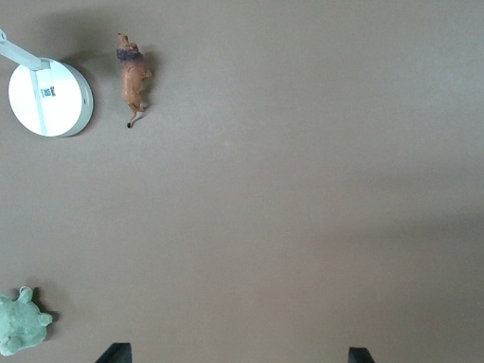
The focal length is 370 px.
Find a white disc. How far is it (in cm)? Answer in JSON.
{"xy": [50, 99], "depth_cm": 57.4}
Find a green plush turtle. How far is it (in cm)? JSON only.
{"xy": [19, 324], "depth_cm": 65.0}
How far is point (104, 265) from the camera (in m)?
0.666
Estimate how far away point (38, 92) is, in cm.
57.0
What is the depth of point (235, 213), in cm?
63.1
